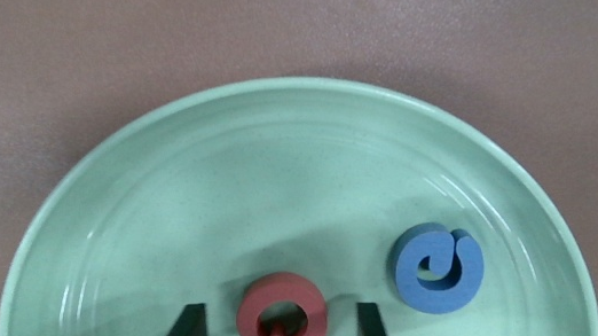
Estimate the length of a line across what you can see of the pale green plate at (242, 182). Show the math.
Physical span ≈ 17.4 cm
Edges: (15, 259), (579, 253)
Span in pixels = √((579 − 15)² + (259 − 253)²) = 564 px
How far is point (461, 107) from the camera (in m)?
0.15
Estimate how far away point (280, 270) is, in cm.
16.2
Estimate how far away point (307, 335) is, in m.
0.16
